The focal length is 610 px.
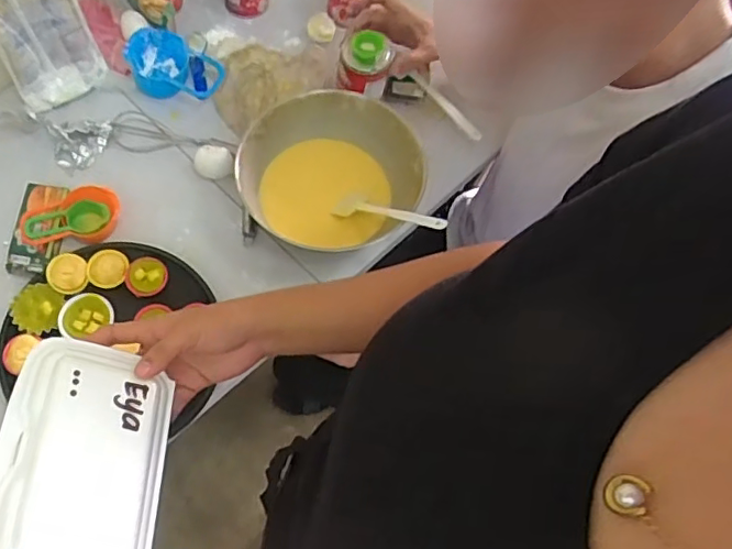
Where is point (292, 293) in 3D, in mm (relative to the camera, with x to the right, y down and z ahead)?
(-64, 16, 501)

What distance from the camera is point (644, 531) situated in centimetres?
21.1

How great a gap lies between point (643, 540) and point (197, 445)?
3.840ft

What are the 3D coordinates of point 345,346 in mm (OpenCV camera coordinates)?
(-21, 60, 504)

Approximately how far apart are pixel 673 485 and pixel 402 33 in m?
0.768

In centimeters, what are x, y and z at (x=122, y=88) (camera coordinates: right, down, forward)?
(-35.5, -26.7, 86.0)

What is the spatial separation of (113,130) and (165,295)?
0.261m

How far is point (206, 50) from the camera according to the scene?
88.9 centimetres

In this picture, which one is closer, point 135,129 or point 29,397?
point 29,397

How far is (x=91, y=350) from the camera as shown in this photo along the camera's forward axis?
431mm

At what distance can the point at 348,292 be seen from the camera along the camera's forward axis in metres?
0.505

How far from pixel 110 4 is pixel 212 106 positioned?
0.208 metres

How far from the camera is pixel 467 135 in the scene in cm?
91.4

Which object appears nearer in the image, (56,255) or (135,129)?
(56,255)

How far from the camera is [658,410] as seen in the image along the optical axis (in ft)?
0.769

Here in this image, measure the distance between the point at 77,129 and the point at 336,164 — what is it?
1.213 ft

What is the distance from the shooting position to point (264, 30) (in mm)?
930

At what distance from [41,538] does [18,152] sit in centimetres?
63.5

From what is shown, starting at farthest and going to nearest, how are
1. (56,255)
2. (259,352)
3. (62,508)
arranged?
(56,255) → (259,352) → (62,508)

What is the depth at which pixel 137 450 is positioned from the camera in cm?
40.5

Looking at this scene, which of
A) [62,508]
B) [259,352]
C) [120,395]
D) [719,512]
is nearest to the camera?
[719,512]

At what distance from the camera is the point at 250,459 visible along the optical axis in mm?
1233

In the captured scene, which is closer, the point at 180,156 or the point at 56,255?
the point at 56,255
